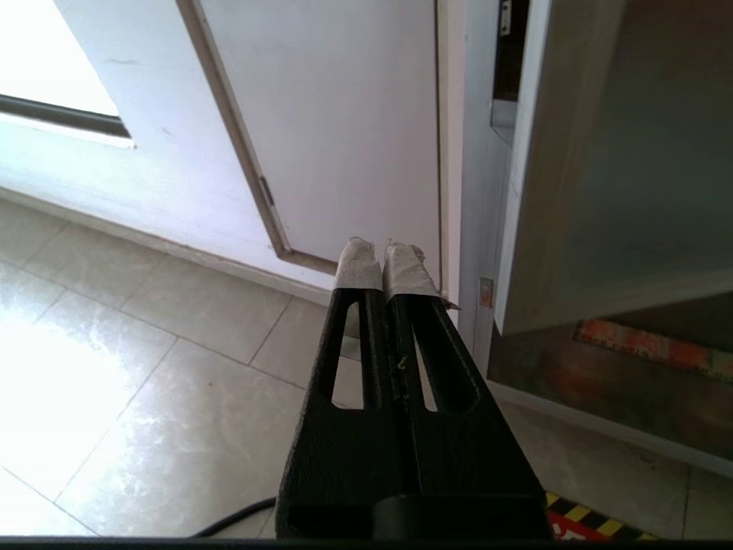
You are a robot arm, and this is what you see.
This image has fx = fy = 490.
(1) Which of the spot at pixel (233,169) and the spot at pixel (309,311) is at the front, depth-wise? Tell me briefly.
Solution: It looks like the spot at pixel (233,169) is nearer.
(2) i need the depth for the spot at pixel (288,273)
Tell me briefly.
Solution: That's 1.63 m.
(3) Guess how far the spot at pixel (122,450) is from the lens. Tell me briefly.
Solution: 1.47 m, roughly.
